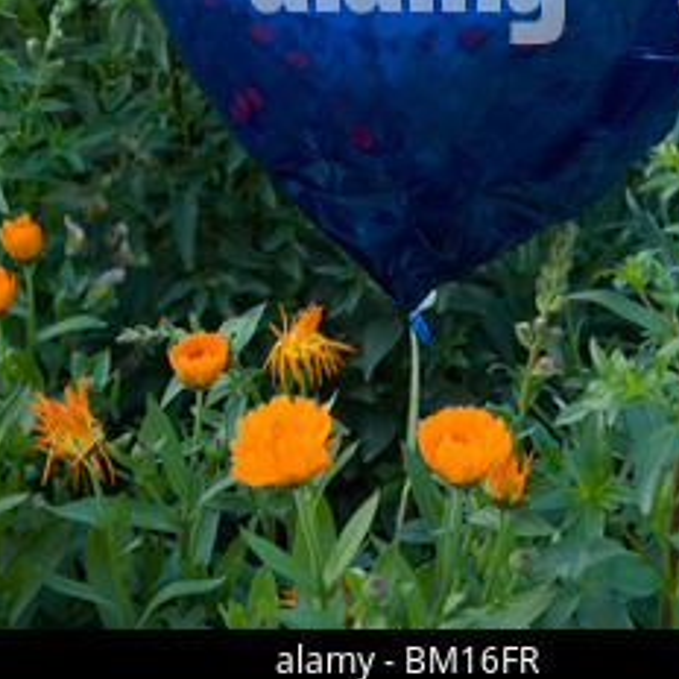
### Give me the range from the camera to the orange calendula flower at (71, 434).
In camera coordinates, the orange calendula flower at (71, 434) has a depth of 149 cm.

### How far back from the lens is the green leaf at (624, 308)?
The picture puts the green leaf at (624, 308) at a depth of 140 cm.

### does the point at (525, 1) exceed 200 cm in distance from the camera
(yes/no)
No

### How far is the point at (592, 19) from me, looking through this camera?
From the lens, the point at (592, 19) is about 152 cm away.

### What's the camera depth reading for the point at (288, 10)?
Measured from the camera, the point at (288, 10) is 161 cm away.

